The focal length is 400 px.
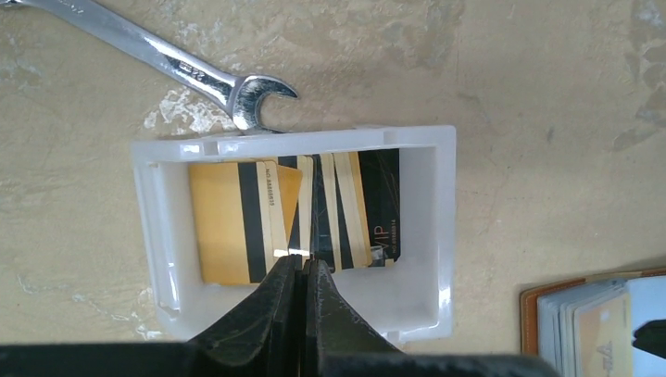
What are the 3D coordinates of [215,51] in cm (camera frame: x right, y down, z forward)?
(-7.7, -8.9, 26.0)

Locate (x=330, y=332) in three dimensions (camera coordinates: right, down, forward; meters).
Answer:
(-0.001, 0.029, 0.079)

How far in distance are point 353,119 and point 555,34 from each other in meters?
0.156

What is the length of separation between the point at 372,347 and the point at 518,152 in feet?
0.869

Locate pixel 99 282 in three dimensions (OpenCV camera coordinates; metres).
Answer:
(-0.166, 0.066, 0.276)

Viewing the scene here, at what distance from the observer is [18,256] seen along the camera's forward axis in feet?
0.874

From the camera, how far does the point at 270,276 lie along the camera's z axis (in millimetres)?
117

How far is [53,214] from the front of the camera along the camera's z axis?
0.868ft

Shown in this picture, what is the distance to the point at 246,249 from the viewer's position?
27.3 centimetres

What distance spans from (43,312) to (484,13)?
37.4cm

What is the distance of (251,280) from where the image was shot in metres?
0.277

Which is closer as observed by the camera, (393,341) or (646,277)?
(393,341)

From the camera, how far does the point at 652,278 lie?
31.2 cm

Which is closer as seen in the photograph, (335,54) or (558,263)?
(335,54)

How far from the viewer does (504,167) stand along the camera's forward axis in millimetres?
296

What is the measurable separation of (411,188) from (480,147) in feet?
0.248

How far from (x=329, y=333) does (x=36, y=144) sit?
27.0 cm

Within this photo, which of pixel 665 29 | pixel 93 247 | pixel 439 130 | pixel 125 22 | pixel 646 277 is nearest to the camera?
pixel 439 130

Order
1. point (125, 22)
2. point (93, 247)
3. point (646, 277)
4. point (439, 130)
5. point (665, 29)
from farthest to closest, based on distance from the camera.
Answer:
point (646, 277) → point (665, 29) → point (93, 247) → point (125, 22) → point (439, 130)

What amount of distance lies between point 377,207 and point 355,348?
21.1 centimetres

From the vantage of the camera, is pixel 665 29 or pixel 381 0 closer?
pixel 381 0

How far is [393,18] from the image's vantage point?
0.886 ft

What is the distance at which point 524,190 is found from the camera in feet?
0.988
